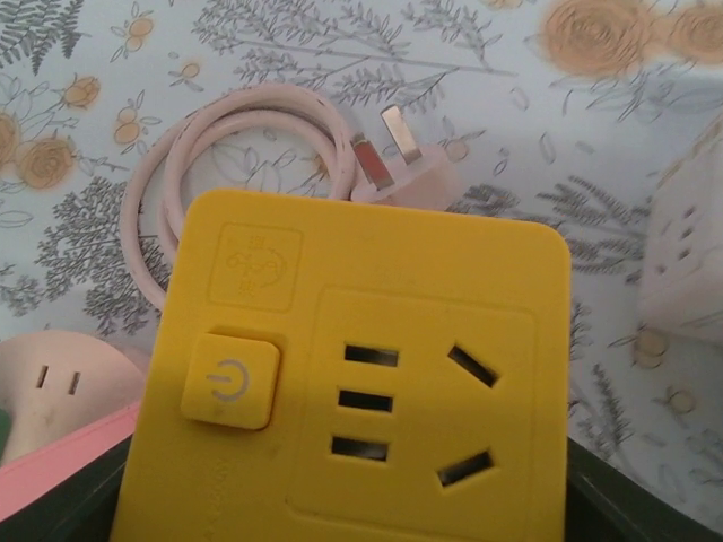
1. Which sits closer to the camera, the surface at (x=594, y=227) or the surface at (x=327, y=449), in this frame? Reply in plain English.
The surface at (x=327, y=449) is closer to the camera.
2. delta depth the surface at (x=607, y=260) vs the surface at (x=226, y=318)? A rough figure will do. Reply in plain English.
by 11 cm
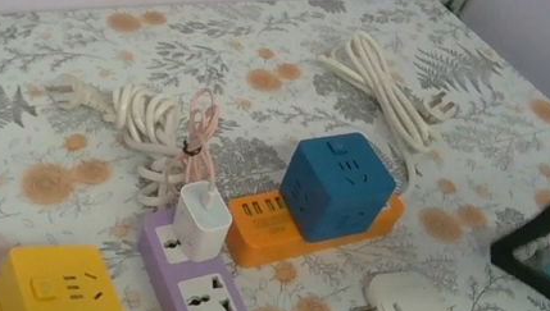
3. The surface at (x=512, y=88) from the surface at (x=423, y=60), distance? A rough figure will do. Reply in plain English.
~12 cm
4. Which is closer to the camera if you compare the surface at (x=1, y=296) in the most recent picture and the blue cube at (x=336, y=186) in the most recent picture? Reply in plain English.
The surface at (x=1, y=296) in the most recent picture is nearer the lens.
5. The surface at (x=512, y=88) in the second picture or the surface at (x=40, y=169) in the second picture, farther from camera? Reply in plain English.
The surface at (x=512, y=88) in the second picture is more distant.
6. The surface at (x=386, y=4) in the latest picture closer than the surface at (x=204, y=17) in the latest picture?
no
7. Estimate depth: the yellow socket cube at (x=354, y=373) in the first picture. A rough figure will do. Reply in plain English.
It's 7 cm away.
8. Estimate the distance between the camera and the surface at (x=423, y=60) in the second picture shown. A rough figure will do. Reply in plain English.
Its depth is about 76 cm.
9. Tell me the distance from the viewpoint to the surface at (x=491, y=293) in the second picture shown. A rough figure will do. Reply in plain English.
51 cm, roughly.
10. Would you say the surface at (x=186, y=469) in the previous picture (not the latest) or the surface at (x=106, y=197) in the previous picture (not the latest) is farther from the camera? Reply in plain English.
The surface at (x=106, y=197) in the previous picture (not the latest) sits farther back.
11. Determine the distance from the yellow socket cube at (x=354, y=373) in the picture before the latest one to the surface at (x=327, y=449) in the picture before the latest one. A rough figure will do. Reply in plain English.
They're about 1 cm apart.
